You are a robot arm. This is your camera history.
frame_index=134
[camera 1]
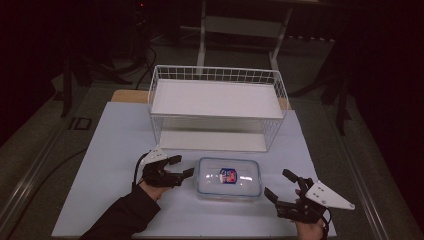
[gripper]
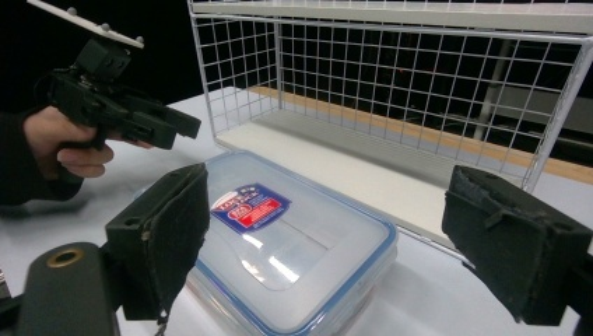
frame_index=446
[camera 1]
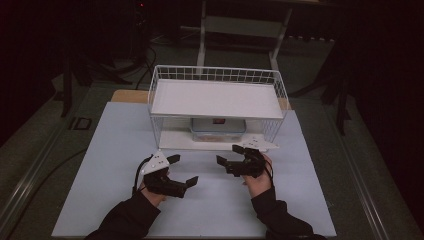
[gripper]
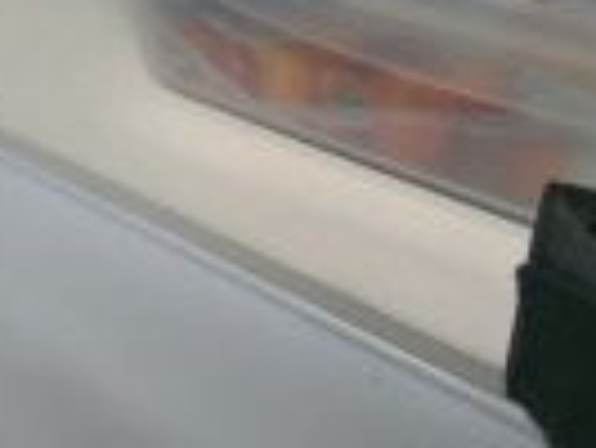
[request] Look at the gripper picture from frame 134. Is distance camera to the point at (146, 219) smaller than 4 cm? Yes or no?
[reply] No.
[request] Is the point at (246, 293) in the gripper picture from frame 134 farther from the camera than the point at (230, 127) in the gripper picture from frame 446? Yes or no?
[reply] No.
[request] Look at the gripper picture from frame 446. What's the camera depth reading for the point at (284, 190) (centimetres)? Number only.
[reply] 22.7
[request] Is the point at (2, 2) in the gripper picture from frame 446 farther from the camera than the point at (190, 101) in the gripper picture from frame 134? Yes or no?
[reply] No.
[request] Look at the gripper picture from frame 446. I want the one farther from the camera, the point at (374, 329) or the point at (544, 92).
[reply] point at (374, 329)
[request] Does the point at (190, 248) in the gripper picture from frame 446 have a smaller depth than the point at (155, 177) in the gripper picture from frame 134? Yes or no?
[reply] Yes.
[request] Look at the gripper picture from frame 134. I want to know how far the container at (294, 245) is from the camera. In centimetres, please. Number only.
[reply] 20.1
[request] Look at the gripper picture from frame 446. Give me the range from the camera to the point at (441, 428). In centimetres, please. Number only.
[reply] 20.1
